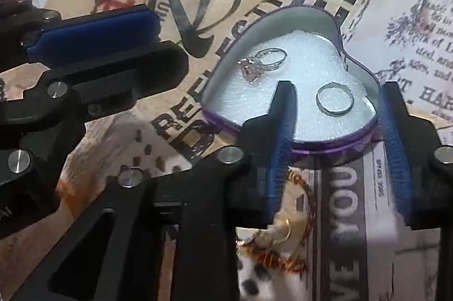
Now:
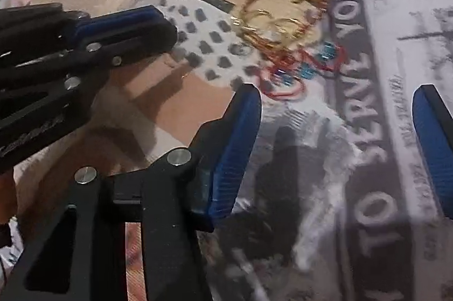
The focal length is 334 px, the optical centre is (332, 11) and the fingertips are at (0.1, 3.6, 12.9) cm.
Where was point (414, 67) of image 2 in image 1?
[406, 283]
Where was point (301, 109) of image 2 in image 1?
out of view
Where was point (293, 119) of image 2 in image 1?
out of view
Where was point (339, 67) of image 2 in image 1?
[328, 273]
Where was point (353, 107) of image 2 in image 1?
out of view
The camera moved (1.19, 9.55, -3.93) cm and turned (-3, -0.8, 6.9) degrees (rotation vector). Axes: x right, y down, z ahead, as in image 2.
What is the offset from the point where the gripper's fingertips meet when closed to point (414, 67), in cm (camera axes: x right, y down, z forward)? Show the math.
In image 1: (406, 283)
Lens distortion: too large to triangulate
Depth by eye ≈ 16.9 cm
Right of the camera ≈ 4.3 cm
Down from the camera ≈ 3.0 cm
Offset = (right, down, depth) - fingertips = (4.3, 3.0, 16.9) - (0.1, 3.6, 12.9) = (4.2, -0.6, 4.0) cm
Is that point where the fingertips would close? no
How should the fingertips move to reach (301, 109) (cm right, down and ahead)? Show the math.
In image 1: out of view, so can't triangulate
Depth by eye ≈ 15.5 cm
Right of the camera ≈ -1.5 cm
Down from the camera ≈ 4.7 cm
Offset = (right, down, depth) - fingertips = (-1.5, 4.7, 15.5) - (0.1, 3.6, 12.9) = (-1.6, 1.1, 2.6) cm
Is that point where the fingertips would close? no
